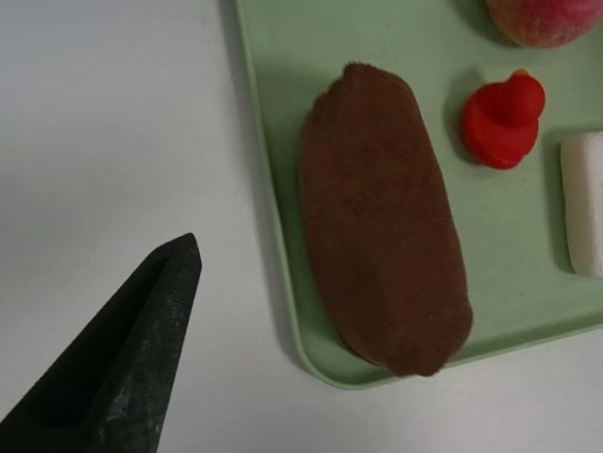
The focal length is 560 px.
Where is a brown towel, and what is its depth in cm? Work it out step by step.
Pixel: (377, 218)
Edges: (339, 79), (416, 374)
Span in the image = √((416 − 339)² + (374 − 79)²) = 305 px
Physical span ≈ 13.8 cm
Distance from the camera = focal length × physical span ÷ span in the image = 560 × 13.8 ÷ 305 = 25.3 cm
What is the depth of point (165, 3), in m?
0.28
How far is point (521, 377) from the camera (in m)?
0.34
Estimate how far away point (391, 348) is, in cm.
25.7
